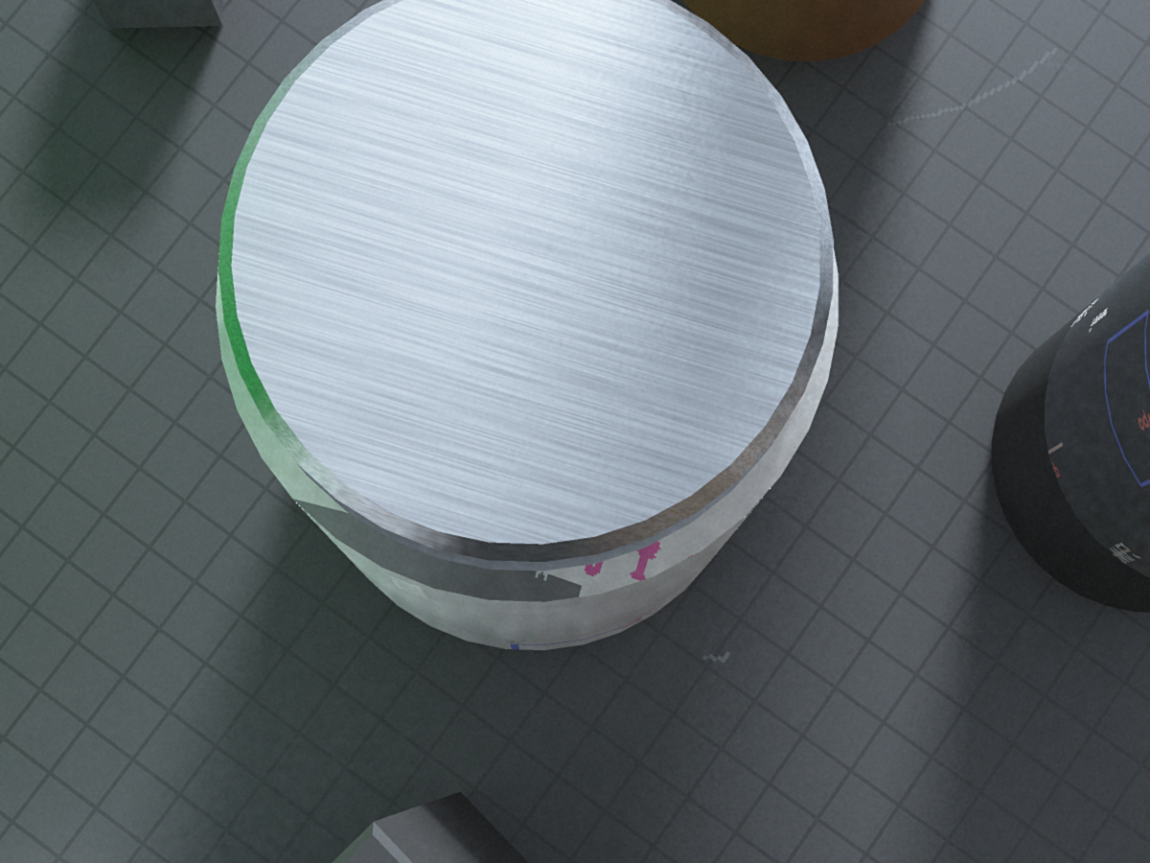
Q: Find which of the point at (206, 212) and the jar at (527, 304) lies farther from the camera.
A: point at (206, 212)
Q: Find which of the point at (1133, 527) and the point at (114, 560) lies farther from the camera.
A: point at (114, 560)
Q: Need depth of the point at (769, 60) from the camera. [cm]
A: 38
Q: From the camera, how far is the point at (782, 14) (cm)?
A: 36
